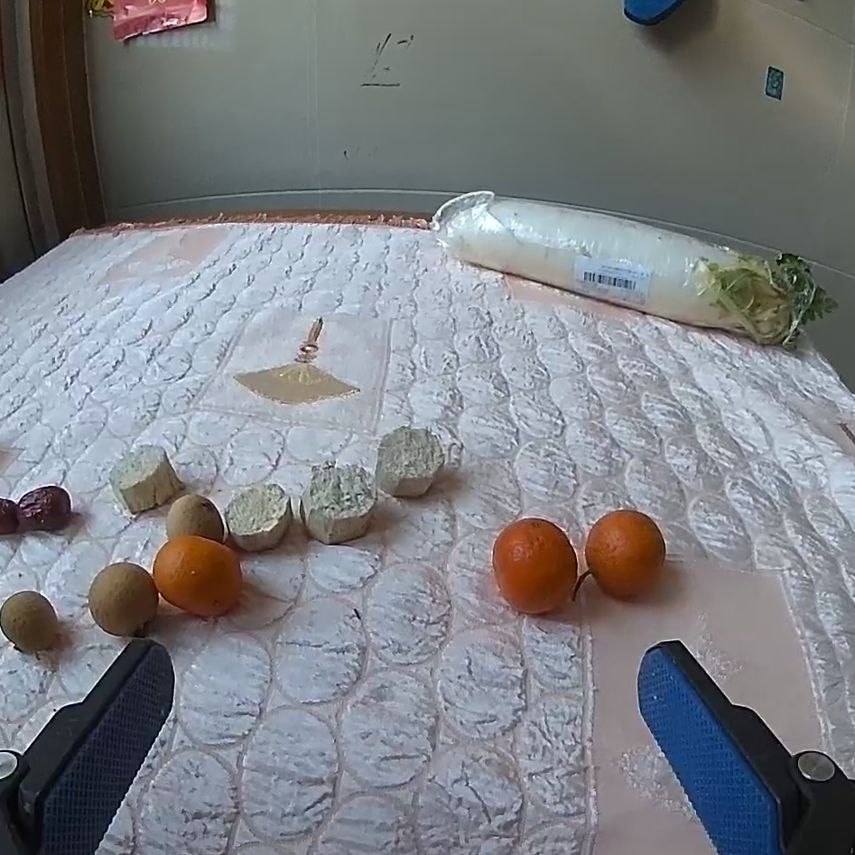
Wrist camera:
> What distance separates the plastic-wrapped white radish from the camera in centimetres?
~37.6 cm
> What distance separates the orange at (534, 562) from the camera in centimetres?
~18.5 cm
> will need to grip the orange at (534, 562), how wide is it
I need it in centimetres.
~3.0 cm
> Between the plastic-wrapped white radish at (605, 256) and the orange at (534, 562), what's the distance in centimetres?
~29.9 cm
